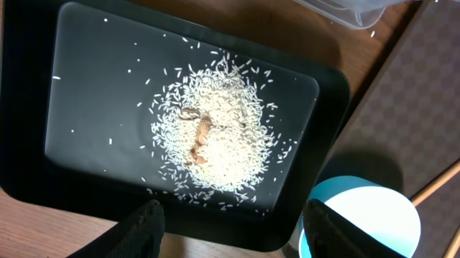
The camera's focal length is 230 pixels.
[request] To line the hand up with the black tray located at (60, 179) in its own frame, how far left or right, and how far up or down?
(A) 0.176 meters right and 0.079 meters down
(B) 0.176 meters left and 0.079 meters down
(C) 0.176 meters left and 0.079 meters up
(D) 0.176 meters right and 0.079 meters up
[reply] B
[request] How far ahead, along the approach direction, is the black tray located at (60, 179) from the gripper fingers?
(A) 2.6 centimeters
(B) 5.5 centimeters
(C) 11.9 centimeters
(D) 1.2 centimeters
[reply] C
